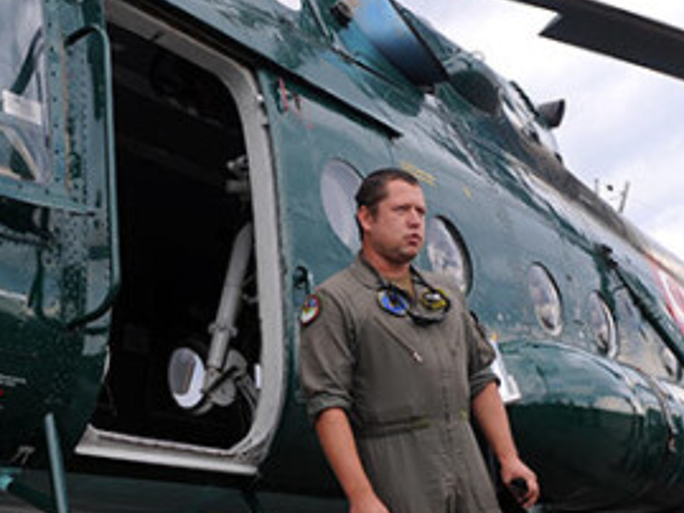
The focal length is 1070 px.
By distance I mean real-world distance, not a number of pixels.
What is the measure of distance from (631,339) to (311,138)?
3.41 m

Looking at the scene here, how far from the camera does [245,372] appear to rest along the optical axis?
4461 millimetres

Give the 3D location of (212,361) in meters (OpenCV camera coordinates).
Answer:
(-0.52, 0.42, 4.24)

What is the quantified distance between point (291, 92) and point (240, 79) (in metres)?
0.24

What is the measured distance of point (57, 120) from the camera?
3.10 m

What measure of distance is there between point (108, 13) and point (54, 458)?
5.15 feet

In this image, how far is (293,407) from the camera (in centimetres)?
363

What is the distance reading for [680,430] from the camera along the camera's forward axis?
17.0ft

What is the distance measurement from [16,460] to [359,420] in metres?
0.97

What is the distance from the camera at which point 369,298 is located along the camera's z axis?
3006 mm

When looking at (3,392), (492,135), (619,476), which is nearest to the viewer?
(3,392)

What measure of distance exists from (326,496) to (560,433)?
995 millimetres

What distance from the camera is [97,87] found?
128 inches

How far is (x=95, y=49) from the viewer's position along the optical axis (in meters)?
3.28

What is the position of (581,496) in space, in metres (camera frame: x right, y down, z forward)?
(1.06, 1.06, 4.73)

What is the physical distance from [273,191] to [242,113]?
39 cm

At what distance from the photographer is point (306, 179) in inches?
158

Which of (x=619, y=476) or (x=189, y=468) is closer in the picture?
(x=189, y=468)

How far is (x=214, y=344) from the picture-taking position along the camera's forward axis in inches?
167

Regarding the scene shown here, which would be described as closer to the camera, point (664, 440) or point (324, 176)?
point (324, 176)

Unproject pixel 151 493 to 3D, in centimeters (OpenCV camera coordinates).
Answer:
(-62, 77, 341)

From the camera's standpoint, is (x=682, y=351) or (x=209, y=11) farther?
(x=682, y=351)

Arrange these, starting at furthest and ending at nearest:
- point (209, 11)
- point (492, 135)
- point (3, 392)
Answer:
point (492, 135)
point (209, 11)
point (3, 392)
